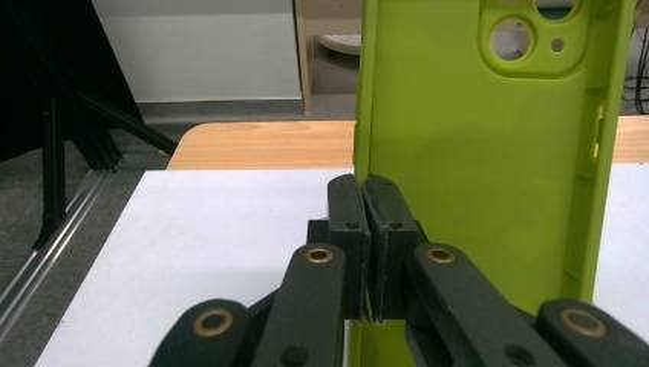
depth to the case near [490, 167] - 4.6in.
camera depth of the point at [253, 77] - 51.4in.
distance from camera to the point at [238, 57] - 48.9in.
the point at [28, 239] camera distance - 40.1in.
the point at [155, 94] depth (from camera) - 53.4in.
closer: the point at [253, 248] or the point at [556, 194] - The point at [556, 194].
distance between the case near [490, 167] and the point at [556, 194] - 1.1in.
